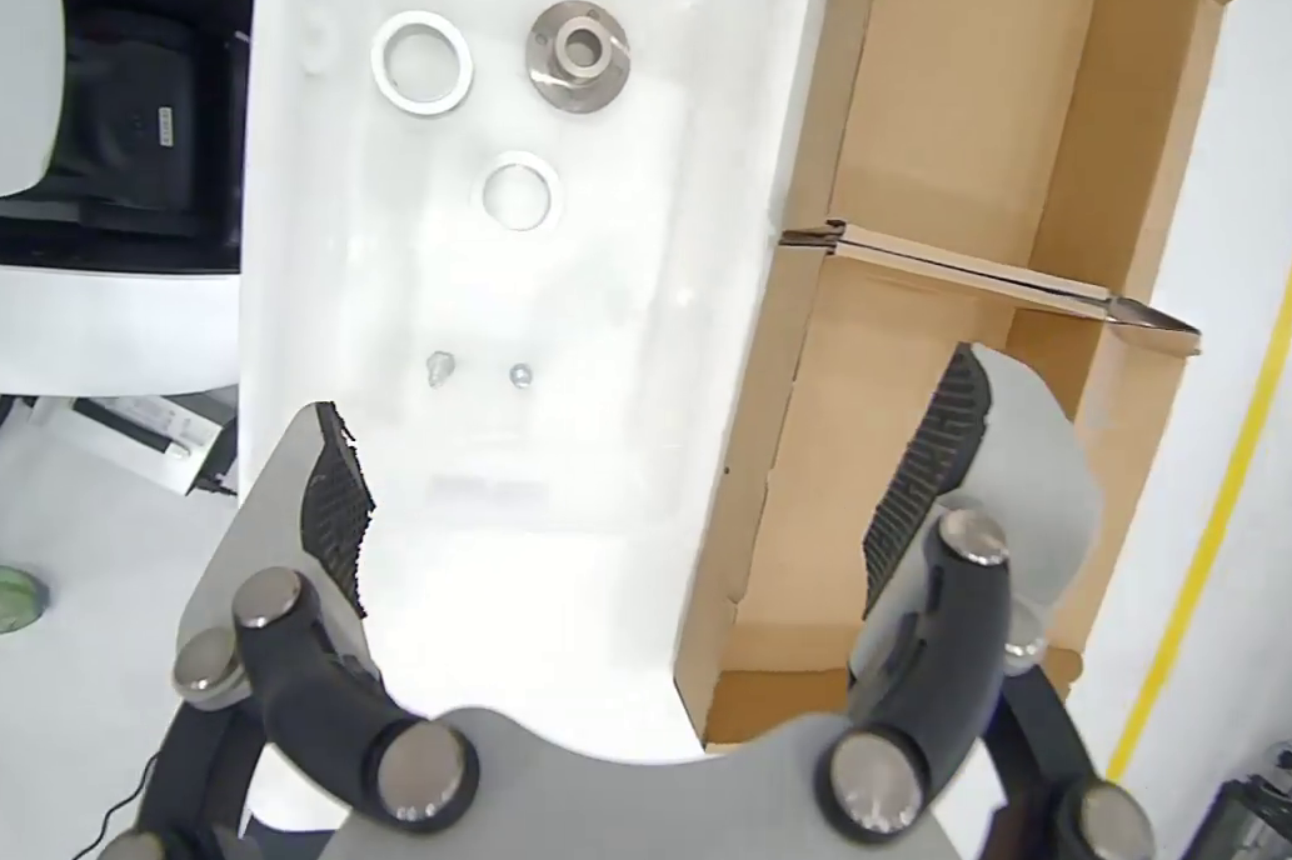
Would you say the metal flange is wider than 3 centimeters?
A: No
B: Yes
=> B
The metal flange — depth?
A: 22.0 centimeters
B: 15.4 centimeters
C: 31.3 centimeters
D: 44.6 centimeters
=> C
